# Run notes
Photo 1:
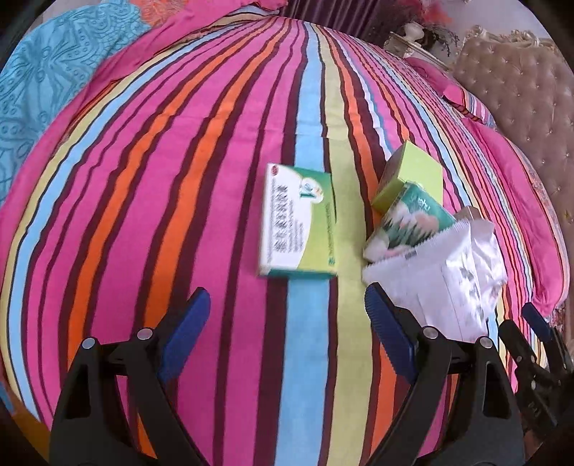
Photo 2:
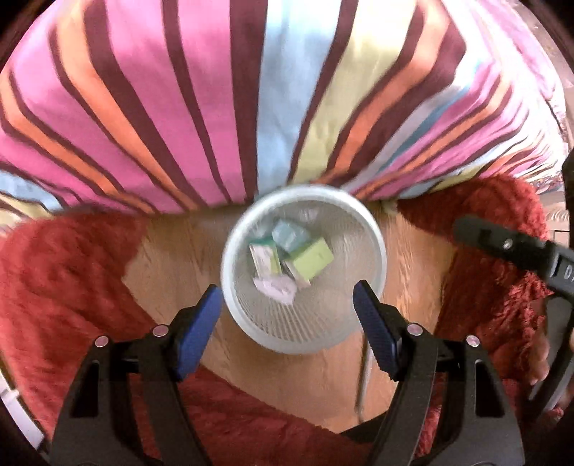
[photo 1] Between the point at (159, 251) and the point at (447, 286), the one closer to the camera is the point at (447, 286).
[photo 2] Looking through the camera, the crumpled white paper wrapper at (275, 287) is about 43 cm away.
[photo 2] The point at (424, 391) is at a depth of 4 cm.
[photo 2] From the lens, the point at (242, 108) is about 12 cm away.
